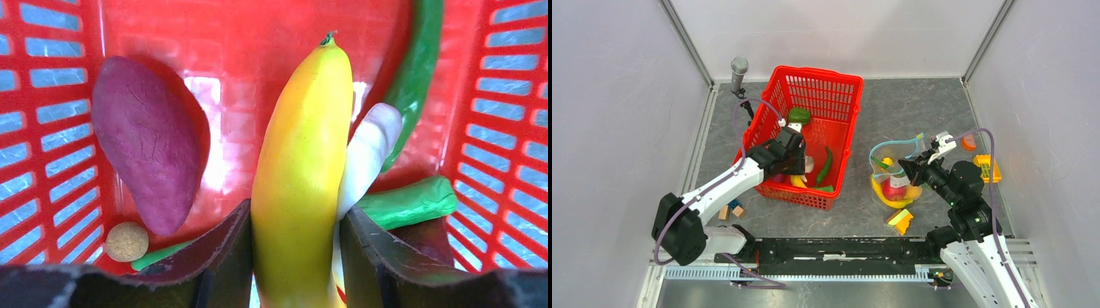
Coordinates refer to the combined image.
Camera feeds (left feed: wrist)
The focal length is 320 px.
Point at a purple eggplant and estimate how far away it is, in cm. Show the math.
Location: (148, 139)
Edge pixels: (105, 62), (189, 209)
Size in pixels = √((189 − 105)² + (209 − 62)²) = 169 px
True size ≈ 10.1 cm
Depth = focal length × true size ÷ size in pixels = 320 × 10.1 ÷ 169 = 19.1 cm
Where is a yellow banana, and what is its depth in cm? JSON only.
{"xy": [301, 172], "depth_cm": 11.4}
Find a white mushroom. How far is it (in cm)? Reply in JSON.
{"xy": [368, 154], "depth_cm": 13.1}
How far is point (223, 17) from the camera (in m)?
0.204
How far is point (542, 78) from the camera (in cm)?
17.7
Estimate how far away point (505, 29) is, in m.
0.202
